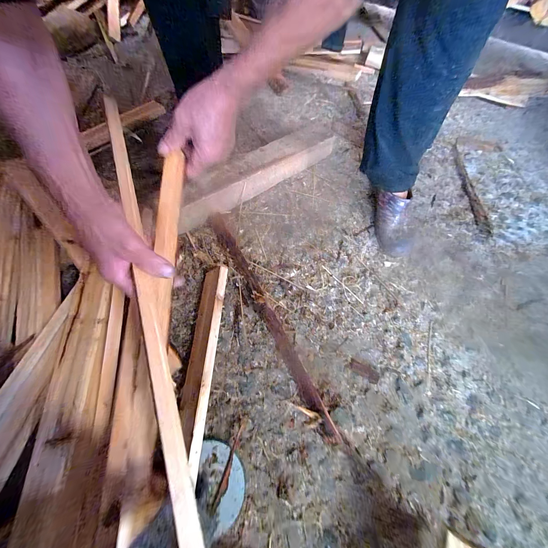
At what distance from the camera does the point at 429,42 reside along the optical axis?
31.0cm

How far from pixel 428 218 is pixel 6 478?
2.595ft

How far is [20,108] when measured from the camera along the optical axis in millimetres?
193

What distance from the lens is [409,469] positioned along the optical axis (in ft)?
1.189

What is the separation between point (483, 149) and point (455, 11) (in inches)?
19.87

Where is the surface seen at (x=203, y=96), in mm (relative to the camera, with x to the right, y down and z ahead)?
(-80, -201, 265)

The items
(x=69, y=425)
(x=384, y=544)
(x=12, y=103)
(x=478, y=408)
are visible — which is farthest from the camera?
(x=478, y=408)

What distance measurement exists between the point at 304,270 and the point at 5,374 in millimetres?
487

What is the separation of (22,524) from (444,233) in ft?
2.573

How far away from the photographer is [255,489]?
34.8cm

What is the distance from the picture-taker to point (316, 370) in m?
0.421

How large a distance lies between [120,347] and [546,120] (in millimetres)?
1192

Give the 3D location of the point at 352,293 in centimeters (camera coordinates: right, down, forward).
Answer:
(16.0, 3.9, 47.9)

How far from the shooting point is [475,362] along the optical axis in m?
0.433

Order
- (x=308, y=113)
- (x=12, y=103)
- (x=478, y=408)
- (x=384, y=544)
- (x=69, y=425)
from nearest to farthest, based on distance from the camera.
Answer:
(x=12, y=103), (x=69, y=425), (x=384, y=544), (x=478, y=408), (x=308, y=113)

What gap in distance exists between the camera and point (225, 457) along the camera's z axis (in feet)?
1.160

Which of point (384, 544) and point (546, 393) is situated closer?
point (384, 544)

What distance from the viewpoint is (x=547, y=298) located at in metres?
0.486

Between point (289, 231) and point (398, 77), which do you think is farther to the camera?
point (289, 231)

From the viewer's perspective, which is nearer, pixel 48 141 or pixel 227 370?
pixel 48 141

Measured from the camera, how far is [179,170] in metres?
0.315

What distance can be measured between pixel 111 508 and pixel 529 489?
56.3 cm

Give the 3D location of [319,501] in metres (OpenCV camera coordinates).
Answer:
(0.066, 0.334, 0.345)
